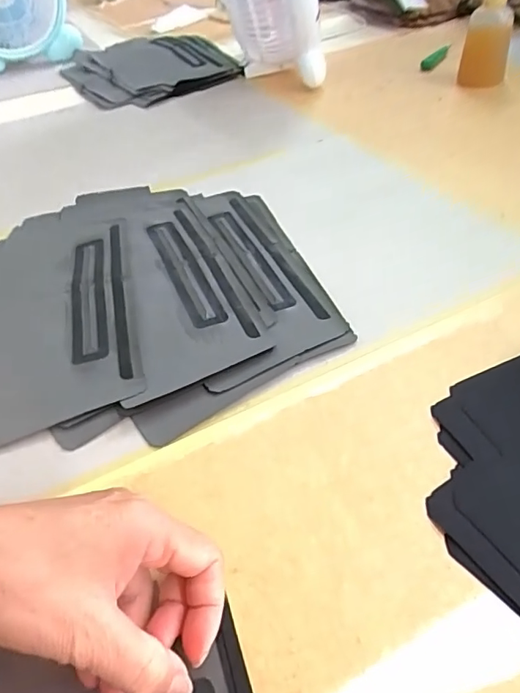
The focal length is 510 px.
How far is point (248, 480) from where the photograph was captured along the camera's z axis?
30.8 centimetres

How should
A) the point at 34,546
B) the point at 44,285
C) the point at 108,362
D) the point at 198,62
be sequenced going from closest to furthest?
the point at 34,546 → the point at 108,362 → the point at 44,285 → the point at 198,62

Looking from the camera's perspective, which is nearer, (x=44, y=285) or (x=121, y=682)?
(x=121, y=682)

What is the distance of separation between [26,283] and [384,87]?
1.903 ft

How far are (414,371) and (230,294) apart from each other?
161mm

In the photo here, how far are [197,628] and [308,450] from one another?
0.122 m

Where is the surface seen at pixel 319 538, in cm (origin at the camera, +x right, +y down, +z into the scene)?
(3.3, 10.4, 27.8)

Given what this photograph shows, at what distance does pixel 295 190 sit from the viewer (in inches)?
24.72

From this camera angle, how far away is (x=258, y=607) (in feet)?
0.843

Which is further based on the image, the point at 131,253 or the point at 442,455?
the point at 131,253

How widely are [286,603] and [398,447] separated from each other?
0.380ft

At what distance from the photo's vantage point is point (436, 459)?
309 millimetres

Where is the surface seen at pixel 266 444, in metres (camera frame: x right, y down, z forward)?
(0.004, 0.063, 0.327)

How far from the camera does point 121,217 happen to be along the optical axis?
54.2 cm

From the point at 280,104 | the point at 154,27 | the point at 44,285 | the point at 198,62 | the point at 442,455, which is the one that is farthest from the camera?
the point at 154,27

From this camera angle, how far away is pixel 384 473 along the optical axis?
12.01 inches

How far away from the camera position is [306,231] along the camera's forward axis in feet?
2.110

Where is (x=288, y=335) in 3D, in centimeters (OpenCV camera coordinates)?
(2.2, -0.9, 39.3)

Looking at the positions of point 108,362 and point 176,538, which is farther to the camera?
point 108,362

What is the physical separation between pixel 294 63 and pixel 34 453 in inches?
27.65

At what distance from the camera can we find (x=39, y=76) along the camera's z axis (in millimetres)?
902

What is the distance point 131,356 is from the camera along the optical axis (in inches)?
15.29

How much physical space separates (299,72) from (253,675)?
0.790 m
